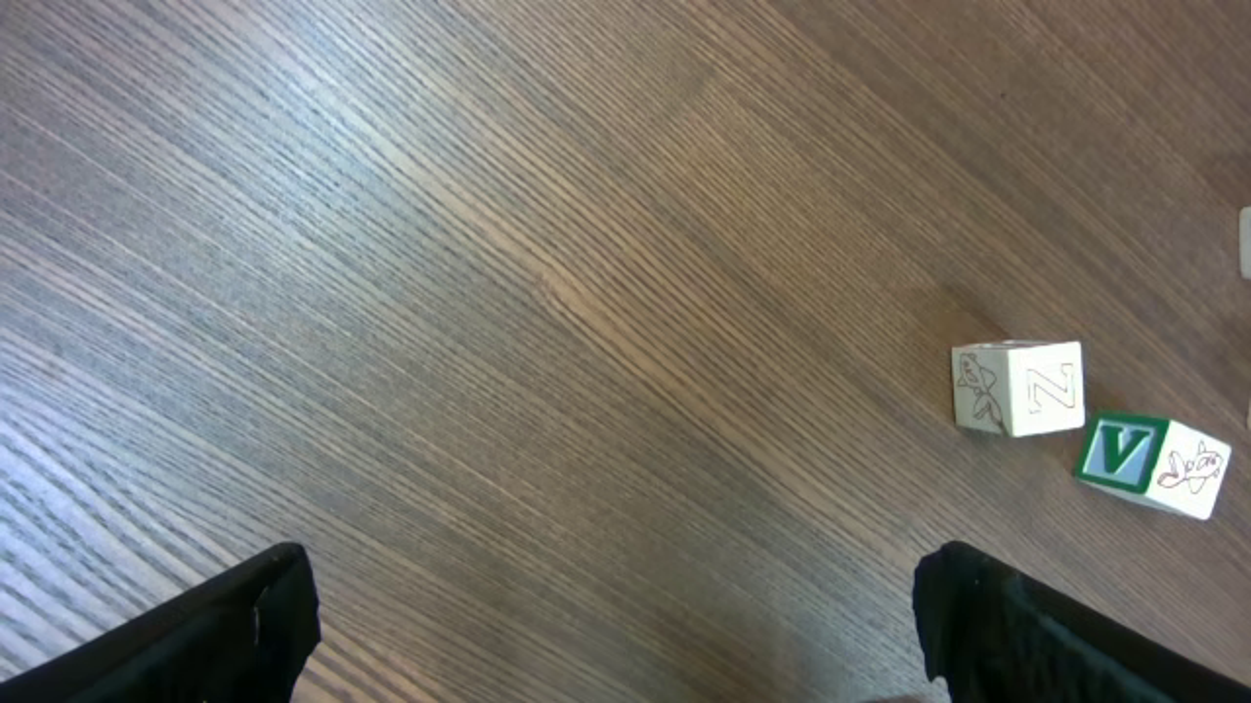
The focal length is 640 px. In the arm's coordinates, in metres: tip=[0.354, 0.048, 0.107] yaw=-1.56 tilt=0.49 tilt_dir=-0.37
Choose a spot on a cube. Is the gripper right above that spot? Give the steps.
Cube: at (1013, 377)
Where the gripper would land: (557, 451)
Offset right in the image: about 0.150 m
Offset up in the image: about 0.025 m
Image right, in the arm's axes = (cos(yaw), sin(yaw)) = (cos(-1.56), sin(-1.56)) = (0.011, -1.000)
Image up, in the arm's axes = (-sin(yaw), cos(yaw)) = (1.000, 0.011)
Move = offset right * image right + offset up * image up = 0.150 * (0.011, -1.000) + 0.025 * (1.000, 0.011) = (0.027, -0.150) m
Goal = tip + move = (0.354, 0.048) + (0.027, -0.150) = (0.381, -0.102) m
Distance to move = sqrt(0.027^2 + (-0.150)^2) = 0.152 m
Lined up (within 0.02 m)? 0.152 >= 0.02, so no
